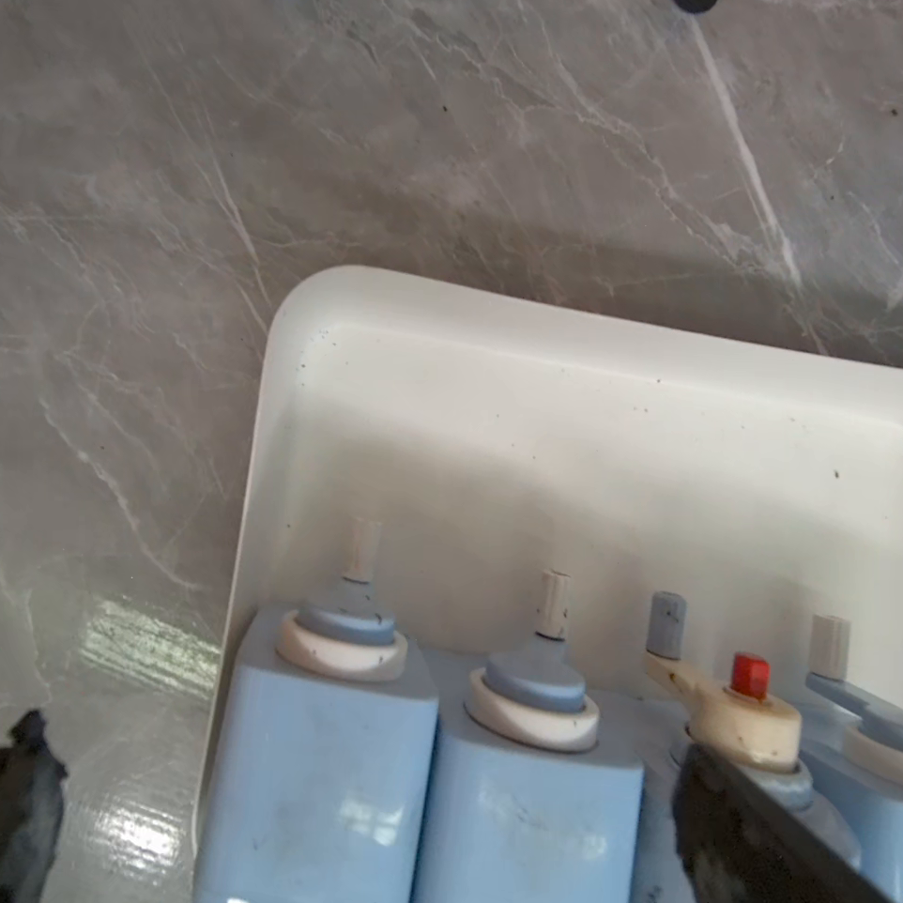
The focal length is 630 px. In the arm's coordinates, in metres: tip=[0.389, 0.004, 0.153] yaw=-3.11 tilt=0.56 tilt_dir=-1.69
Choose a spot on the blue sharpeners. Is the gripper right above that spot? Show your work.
Blue sharpeners: pixel (320, 796)
Where the gripper would land: (352, 663)
Error right in the picture ~ -0.008 m
Error up in the picture ~ -0.028 m
Picture right, in the arm's axes = (cos(yaw), sin(yaw)) = (cos(-3.11), sin(-3.11)) = (-1.000, -0.032)
Picture up, in the arm's axes = (-sin(yaw), cos(yaw)) = (0.032, -1.000)
Move = error right * picture right + error up * picture up = -0.008 * (-1.000, -0.032) + (-0.028) * (0.032, -1.000) = (0.007, 0.028) m
New position = tip + move = (0.389, 0.004) + (0.007, 0.028) = (0.396, 0.032) m
Distance to move = sqrt(0.007**2 + 0.028**2) = 0.029 m
Lined up (within 0.02 m)? 0.029 >= 0.02, so no
